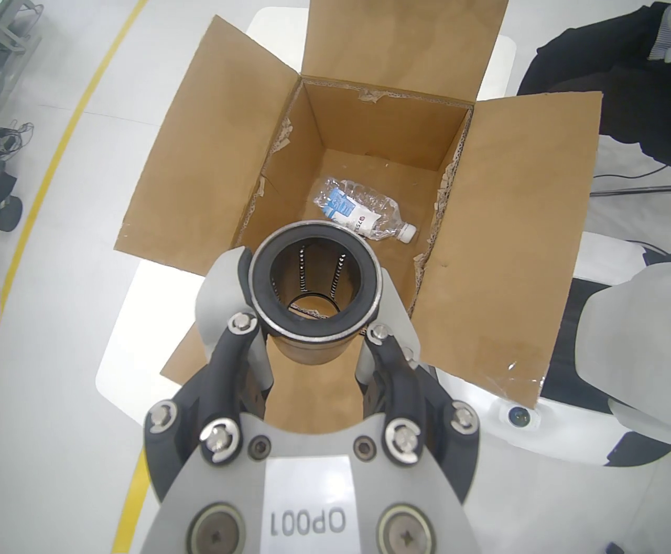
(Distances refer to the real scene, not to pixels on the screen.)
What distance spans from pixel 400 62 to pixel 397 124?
7.9cm

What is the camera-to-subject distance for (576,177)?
20.1 centimetres

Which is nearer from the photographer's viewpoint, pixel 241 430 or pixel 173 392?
pixel 241 430

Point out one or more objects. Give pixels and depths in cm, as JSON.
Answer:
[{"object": "metal sleeve", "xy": [310, 351], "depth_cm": 9.4}]

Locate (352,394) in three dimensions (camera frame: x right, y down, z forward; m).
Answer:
(0.032, 0.119, 0.245)

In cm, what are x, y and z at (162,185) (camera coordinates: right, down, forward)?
(-17.7, -10.0, 27.9)

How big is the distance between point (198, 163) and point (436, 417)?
33.0cm

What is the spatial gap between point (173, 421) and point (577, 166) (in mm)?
328

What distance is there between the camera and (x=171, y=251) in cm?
29.0

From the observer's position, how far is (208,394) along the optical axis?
0.069 m

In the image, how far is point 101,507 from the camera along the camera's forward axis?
3.665ft

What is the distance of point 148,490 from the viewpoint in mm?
1092

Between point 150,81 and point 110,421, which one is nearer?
point 110,421

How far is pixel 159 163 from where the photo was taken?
275 mm

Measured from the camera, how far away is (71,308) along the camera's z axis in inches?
53.23

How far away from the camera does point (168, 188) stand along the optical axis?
0.281 metres

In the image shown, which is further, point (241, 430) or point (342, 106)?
point (342, 106)

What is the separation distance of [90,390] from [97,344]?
0.783 feet
